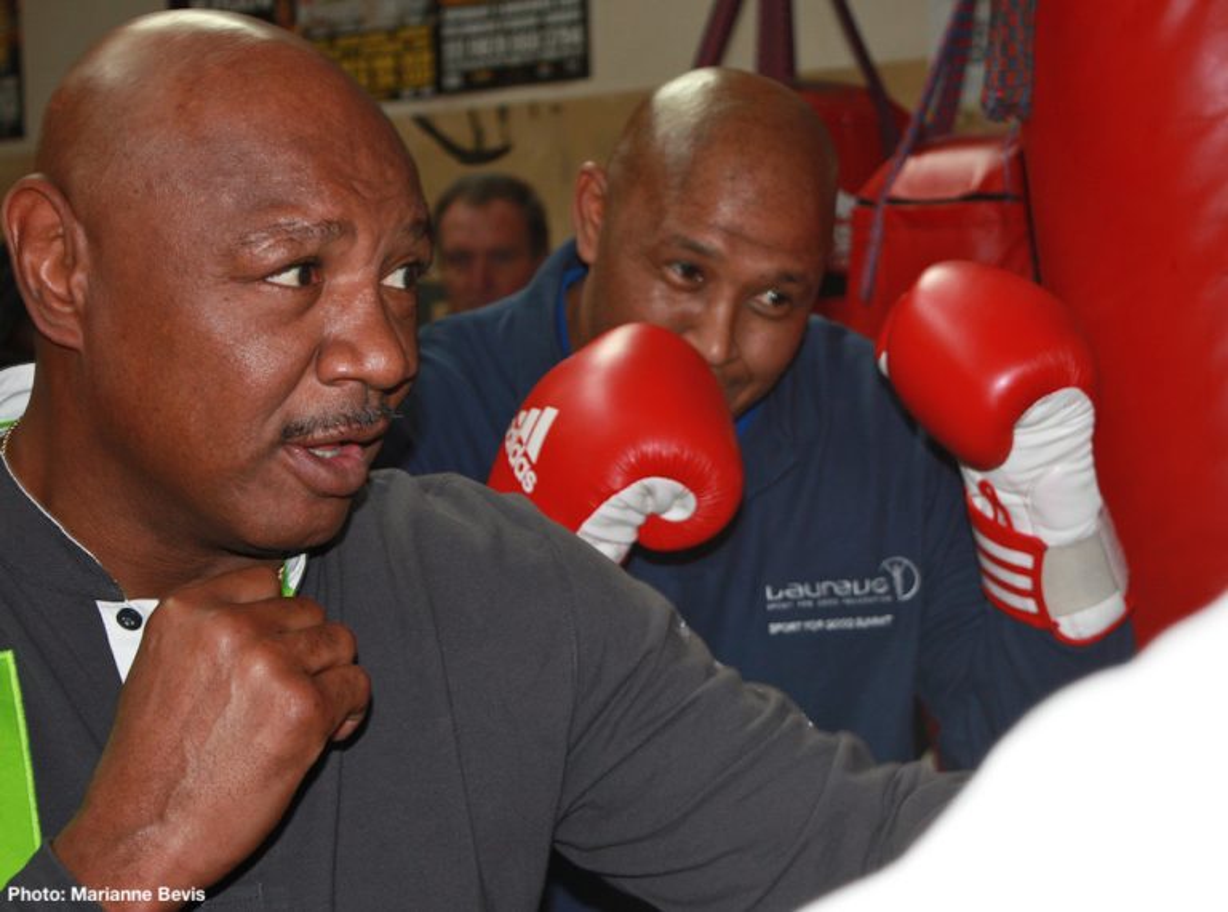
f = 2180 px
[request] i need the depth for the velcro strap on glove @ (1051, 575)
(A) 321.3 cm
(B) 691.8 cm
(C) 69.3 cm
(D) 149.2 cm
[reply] D
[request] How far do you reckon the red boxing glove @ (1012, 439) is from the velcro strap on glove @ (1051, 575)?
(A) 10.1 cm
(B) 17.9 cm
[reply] A
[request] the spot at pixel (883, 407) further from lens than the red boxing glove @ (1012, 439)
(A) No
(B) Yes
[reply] B
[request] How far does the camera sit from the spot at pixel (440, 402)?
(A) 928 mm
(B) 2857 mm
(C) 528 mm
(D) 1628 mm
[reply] D
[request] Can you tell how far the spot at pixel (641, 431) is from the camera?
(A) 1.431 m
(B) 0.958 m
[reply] A
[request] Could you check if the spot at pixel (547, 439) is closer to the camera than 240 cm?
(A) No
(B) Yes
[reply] B
